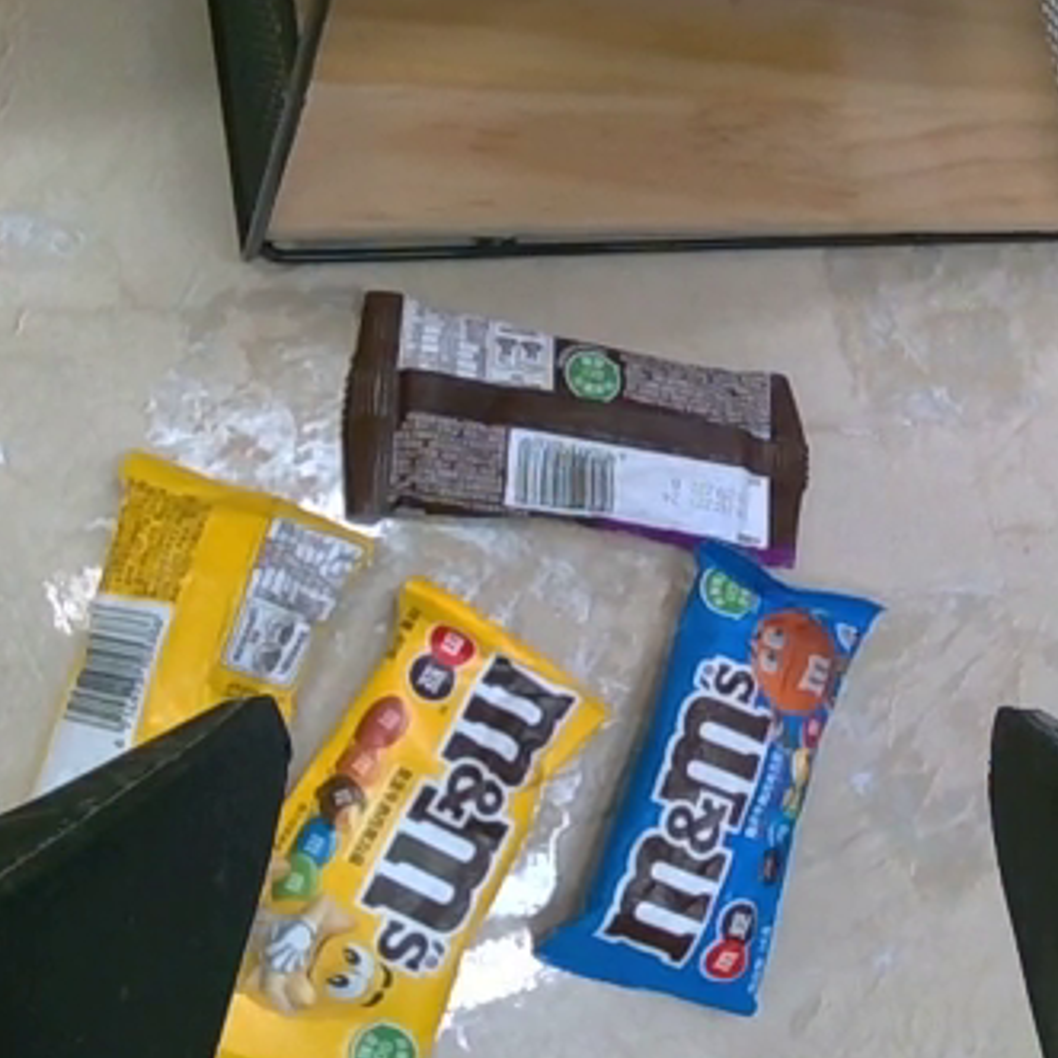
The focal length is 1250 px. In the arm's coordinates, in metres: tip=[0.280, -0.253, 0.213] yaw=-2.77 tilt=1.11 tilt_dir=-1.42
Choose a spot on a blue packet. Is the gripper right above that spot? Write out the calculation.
Blue packet: pixel (720, 775)
Where the gripper would land: (370, 772)
Gap right in the picture ~ 0.095 m
Gap up in the picture ~ 0.001 m
Picture right, in the arm's axes = (cos(yaw), sin(yaw)) = (cos(-2.77), sin(-2.77)) = (-0.932, -0.363)
Picture up, in the arm's axes = (-sin(yaw), cos(yaw)) = (0.363, -0.932)
Move = gap right * picture right + gap up * picture up = 0.095 * (-0.932, -0.363) + 0.001 * (0.363, -0.932) = (-0.088, -0.035) m
Goal = tip + move = (0.280, -0.253) + (-0.088, -0.035) = (0.192, -0.288) m
Distance to move = sqrt((-0.088)**2 + (-0.035)**2) = 0.095 m
Lined up (within 0.02 m)? 0.095 >= 0.02, so no
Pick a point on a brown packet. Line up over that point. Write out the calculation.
Brown packet: pixel (570, 429)
Where the gripper would land: (370, 772)
Gap right in the picture ~ 0.050 m
Gap up in the picture ~ 0.095 m
Picture right, in the arm's axes = (cos(yaw), sin(yaw)) = (cos(-2.77), sin(-2.77)) = (-0.932, -0.363)
Picture up, in the arm's axes = (-sin(yaw), cos(yaw)) = (0.363, -0.932)
Move = gap right * picture right + gap up * picture up = 0.050 * (-0.932, -0.363) + 0.095 * (0.363, -0.932) = (-0.012, -0.107) m
Goal = tip + move = (0.280, -0.253) + (-0.012, -0.107) = (0.268, -0.360) m
Distance to move = sqrt((-0.012)**2 + (-0.107)**2) = 0.108 m
Lined up to begin with (within 0.02 m)? 0.108 >= 0.02, so no
